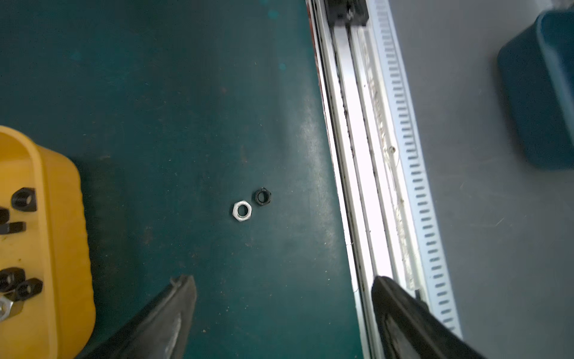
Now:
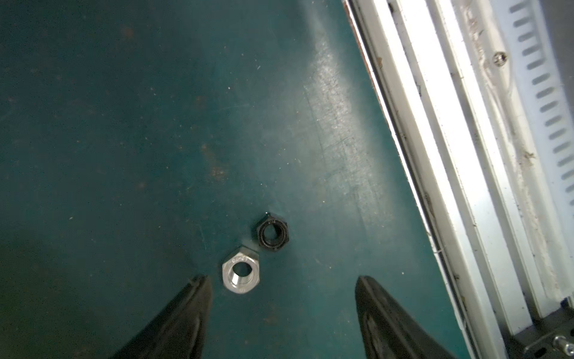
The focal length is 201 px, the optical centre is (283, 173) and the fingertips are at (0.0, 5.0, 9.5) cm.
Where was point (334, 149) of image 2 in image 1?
[303, 167]
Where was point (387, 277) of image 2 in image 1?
[316, 242]
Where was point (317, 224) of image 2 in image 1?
[286, 202]
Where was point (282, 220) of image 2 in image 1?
[269, 191]
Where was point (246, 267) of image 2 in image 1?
[245, 208]
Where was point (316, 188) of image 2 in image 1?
[289, 183]
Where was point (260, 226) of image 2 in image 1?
[257, 193]
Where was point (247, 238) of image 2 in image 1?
[249, 197]
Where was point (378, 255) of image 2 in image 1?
[314, 229]
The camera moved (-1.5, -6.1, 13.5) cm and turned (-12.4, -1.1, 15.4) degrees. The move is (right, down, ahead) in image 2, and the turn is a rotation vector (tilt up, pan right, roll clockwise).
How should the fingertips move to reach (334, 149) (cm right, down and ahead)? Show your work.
Match in image 1: (303, 167)
Lens distortion: small
With the camera's turn undone = (303, 167) rotated by (12.4, 1.1, -15.4) degrees = (299, 117)
Disparity in x = 299 - 334 = -35 px
Pixels from centre = 299 - 283 = 16 px
Depth = (focal length × move right - pixels from centre × move ahead) / disparity = (201 × (-1.5) - 16 × 13.5) / (-35) = (-301.5 - 216) / (-35) = -517.5 / (-35) = 14.8 cm
Right of the camera = (x - centre x) × depth / focal length = (334 - 283) × 14.8 / 201 = 3.8 cm
Down from the camera = (y - centre y) × depth / focal length = (149 - 173) × 14.8 / 201 = -1.8 cm
Offset = (right, down, depth) - fingertips = (3.8, -1.8, 14.8) - (0.0, 5.0, 9.5) = (3.8, -6.8, 5.3) cm
Between the fingers? no
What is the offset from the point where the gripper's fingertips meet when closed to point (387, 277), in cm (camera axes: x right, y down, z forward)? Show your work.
Match in image 1: (316, 242)
Lens distortion: small
With the camera's turn undone = (316, 242) rotated by (12.4, 1.1, -15.4) degrees = (329, 186)
Disparity in y = 186 - 277 = -91 px
Pixels from centre = 186 - 173 = 13 px
Depth = (focal length × move down - pixels from centre × move ahead) / disparity = (201 × (-6.1) - 13 × 13.5) / (-91) = (-1226.1 - 175.5) / (-91) = -1401.6 / (-91) = 15.4 cm
Right of the camera ≈ 7.9 cm
Down from the camera ≈ 7.5 cm
Offset = (right, down, depth) - fingertips = (7.9, 7.5, 15.4) - (0.0, 5.0, 9.5) = (7.9, 2.5, 5.9) cm
Between the fingers? no
